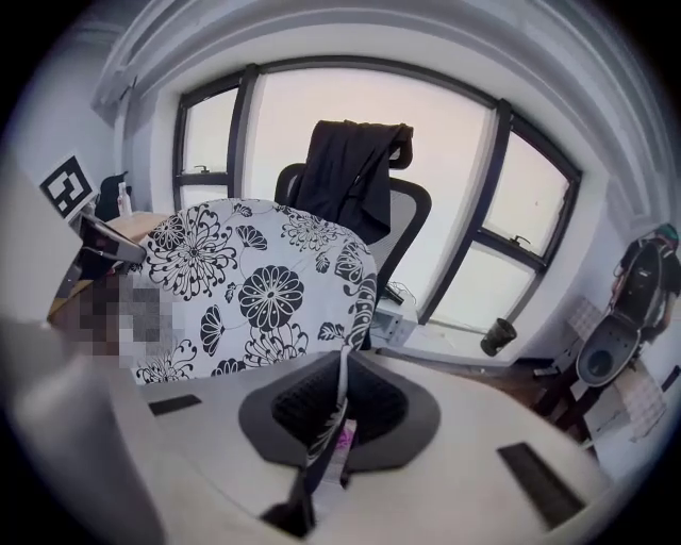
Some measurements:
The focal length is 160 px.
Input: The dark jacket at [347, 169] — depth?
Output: approximately 428 mm
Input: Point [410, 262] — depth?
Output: approximately 1032 mm
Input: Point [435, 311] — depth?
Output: approximately 1167 mm
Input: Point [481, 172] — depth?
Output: approximately 668 mm
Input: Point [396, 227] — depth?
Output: approximately 424 mm
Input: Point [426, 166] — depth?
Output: approximately 762 mm
